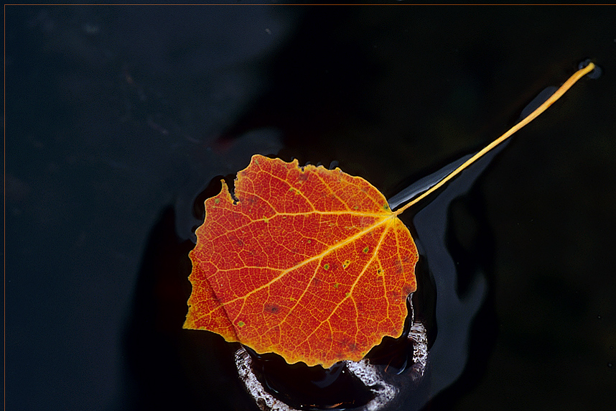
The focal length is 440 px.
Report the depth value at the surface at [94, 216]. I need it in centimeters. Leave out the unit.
10.4
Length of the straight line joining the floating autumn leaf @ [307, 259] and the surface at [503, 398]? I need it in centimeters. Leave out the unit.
6.1
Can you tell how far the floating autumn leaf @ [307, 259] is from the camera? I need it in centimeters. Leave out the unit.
9.0
